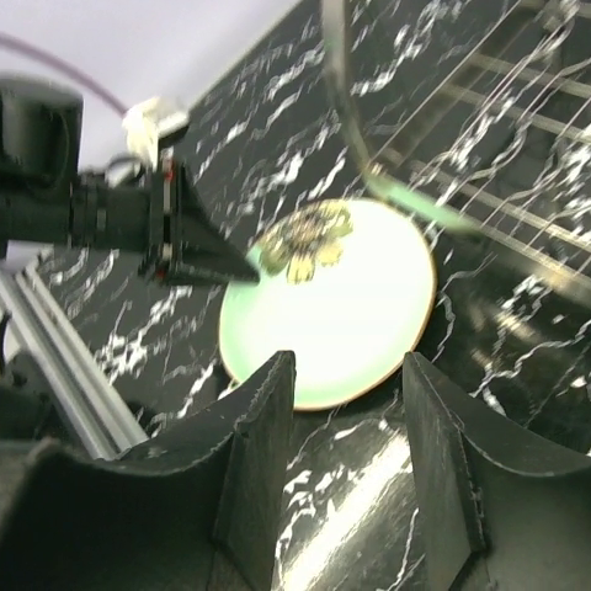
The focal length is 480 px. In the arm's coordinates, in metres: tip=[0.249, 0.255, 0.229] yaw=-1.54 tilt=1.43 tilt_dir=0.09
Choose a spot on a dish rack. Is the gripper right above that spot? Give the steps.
Dish rack: pixel (576, 144)
Going straight down, the gripper lands at: (466, 488)
Error right in the picture ≈ 0.131 m
Error up in the picture ≈ 0.270 m
Picture right, in the arm's axes = (cos(yaw), sin(yaw)) = (cos(-1.54), sin(-1.54)) = (0.031, -1.000)
Picture up, in the arm's axes = (-sin(yaw), cos(yaw)) = (1.000, 0.031)
Move = error right * picture right + error up * picture up = 0.131 * (0.031, -1.000) + 0.270 * (1.000, 0.031) = (0.274, -0.123) m
Target = tip + move = (0.249, 0.255) + (0.274, -0.123) = (0.523, 0.132) m
Length of the move = sqrt(0.274^2 + (-0.123)^2) = 0.300 m
Lined up (within 0.02 m)? 0.300 >= 0.02, so no
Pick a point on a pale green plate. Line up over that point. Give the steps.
Pale green plate: pixel (344, 294)
Going straight down, the gripper lands at: (466, 488)
Error right in the picture ≈ -0.084 m
Error up in the picture ≈ 0.164 m
Picture right, in the arm's axes = (cos(yaw), sin(yaw)) = (cos(-1.54), sin(-1.54)) = (0.031, -1.000)
Picture up, in the arm's axes = (-sin(yaw), cos(yaw)) = (1.000, 0.031)
Move = error right * picture right + error up * picture up = -0.084 * (0.031, -1.000) + 0.164 * (1.000, 0.031) = (0.161, 0.089) m
Target = tip + move = (0.249, 0.255) + (0.161, 0.089) = (0.410, 0.344) m
Length of the move = sqrt(0.161^2 + 0.089^2) = 0.184 m
Lined up before the move (within 0.02 m)? 0.184 >= 0.02, so no
